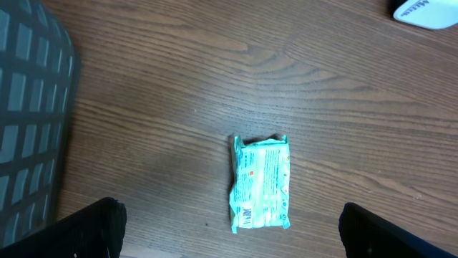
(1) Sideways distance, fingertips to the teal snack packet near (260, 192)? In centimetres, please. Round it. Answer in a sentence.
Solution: To line the gripper up with the teal snack packet near (260, 192), it needs to move 4 centimetres right.
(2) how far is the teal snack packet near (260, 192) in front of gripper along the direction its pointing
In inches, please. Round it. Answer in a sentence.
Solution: Along the gripper's pointing direction, the teal snack packet near (260, 192) lies ahead of the fingertips by 6 inches.
